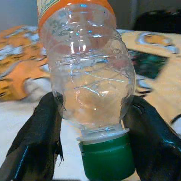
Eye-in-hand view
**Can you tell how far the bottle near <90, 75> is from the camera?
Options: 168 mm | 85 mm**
85 mm

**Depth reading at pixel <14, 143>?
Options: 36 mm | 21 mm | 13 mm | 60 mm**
60 mm

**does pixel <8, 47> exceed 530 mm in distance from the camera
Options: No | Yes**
Yes

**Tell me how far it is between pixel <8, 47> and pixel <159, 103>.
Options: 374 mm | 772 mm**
772 mm

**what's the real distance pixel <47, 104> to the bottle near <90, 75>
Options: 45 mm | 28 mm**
28 mm

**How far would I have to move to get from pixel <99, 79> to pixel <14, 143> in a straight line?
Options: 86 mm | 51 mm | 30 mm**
51 mm

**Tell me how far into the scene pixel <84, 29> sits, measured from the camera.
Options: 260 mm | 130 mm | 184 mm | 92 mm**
92 mm

